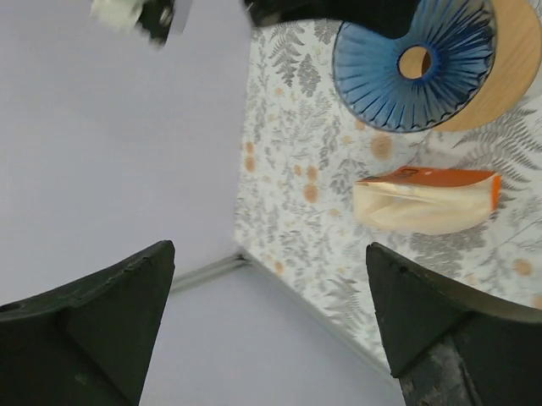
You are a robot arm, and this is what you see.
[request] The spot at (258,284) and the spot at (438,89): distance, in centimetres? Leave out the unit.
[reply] 75
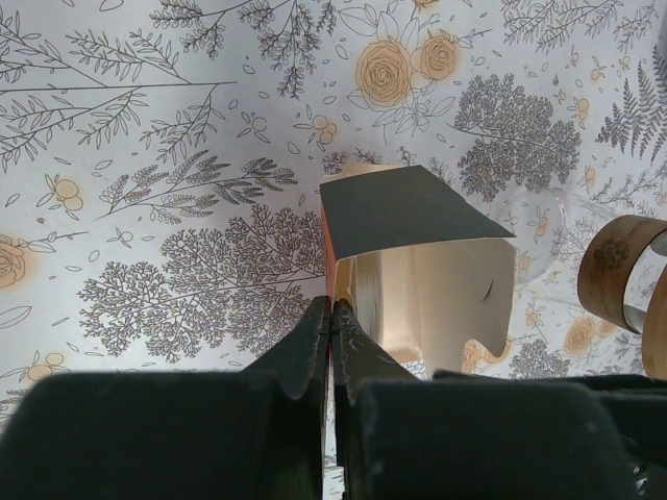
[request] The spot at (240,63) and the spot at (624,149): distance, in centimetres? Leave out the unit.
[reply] 33
